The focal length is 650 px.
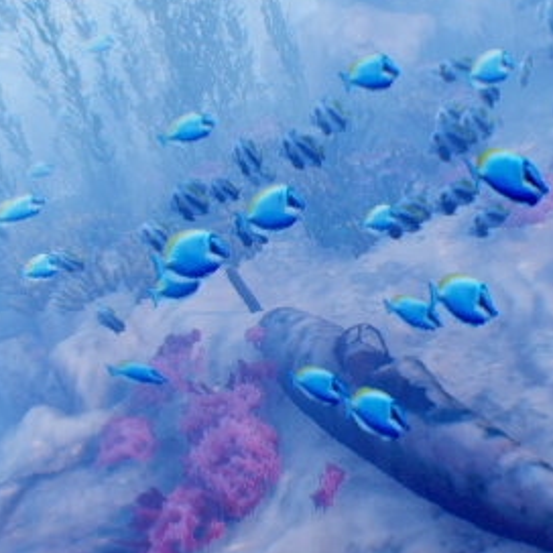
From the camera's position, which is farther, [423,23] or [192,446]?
[423,23]

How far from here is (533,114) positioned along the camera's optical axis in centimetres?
1501

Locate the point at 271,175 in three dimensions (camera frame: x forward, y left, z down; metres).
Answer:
(11.60, 0.09, -1.79)

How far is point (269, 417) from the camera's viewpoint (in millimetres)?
9352

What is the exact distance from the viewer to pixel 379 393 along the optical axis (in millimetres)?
4849

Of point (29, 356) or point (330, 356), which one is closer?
point (330, 356)

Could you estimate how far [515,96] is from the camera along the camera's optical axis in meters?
16.0

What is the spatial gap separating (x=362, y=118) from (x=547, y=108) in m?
4.60

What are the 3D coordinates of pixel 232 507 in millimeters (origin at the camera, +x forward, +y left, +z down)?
(7514, 505, 2671)

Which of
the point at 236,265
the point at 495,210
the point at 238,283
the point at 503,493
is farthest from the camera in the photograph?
the point at 236,265

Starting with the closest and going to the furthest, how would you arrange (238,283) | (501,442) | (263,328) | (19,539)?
(501,442) < (19,539) < (263,328) < (238,283)

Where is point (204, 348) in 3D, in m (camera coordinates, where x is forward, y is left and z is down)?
(11.43, 1.27, 1.27)

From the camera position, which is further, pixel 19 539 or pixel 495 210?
pixel 495 210

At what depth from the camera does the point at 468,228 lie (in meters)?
8.76

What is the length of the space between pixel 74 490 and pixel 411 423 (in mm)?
4713

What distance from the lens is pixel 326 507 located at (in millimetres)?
7011

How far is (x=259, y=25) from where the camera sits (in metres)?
34.2

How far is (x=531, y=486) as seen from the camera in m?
5.31

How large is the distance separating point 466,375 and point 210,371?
4285 millimetres

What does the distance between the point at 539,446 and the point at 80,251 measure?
10700mm

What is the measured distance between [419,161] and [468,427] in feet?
31.8

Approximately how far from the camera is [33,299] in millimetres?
14436

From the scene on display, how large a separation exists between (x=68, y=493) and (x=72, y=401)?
3188 millimetres
